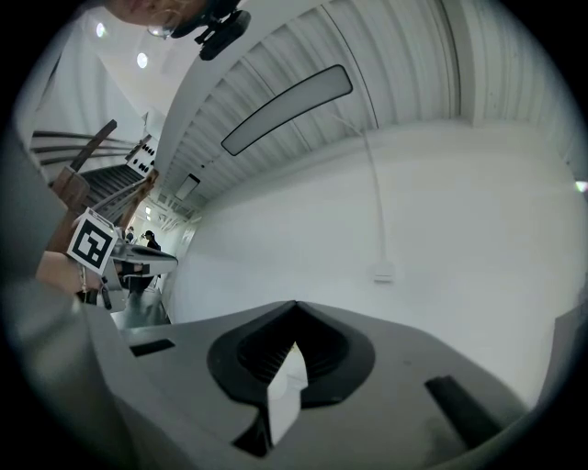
> Please report the distance between the lens and the spot at (x=175, y=151).
(1) 165 centimeters
(2) 76 centimeters
(1)
> Camera-to-spot at (x=366, y=258) range?
(1) 17 centimeters
(2) 33 centimeters
(3) 64 centimeters
(3)
> Measure the straight-line distance from the spot at (x=280, y=272) to the spot at (x=175, y=151).
(1) 255 centimeters
(2) 513 centimeters
(1)
> Tell me the distance between the spot at (x=206, y=171) and the spot at (x=382, y=183).
(1) 255 centimeters
(2) 499 centimeters
(1)
> Estimate the distance from the camera to the spot at (x=212, y=284).
(1) 56 centimeters
(2) 128 centimeters
(3) 85 centimeters
(4) 37 centimeters
(2)
